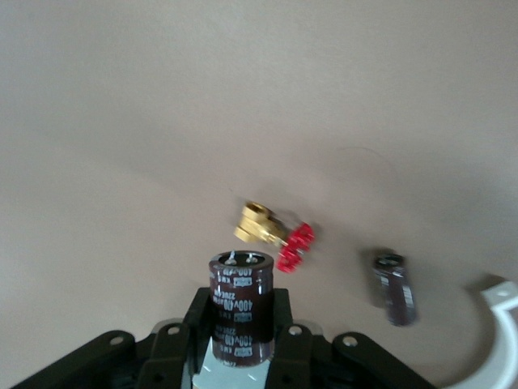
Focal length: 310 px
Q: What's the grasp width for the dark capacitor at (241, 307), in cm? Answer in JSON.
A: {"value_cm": 2.7}
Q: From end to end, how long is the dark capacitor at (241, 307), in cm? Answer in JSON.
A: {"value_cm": 5.0}
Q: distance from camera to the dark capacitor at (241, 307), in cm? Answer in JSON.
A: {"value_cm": 13.2}
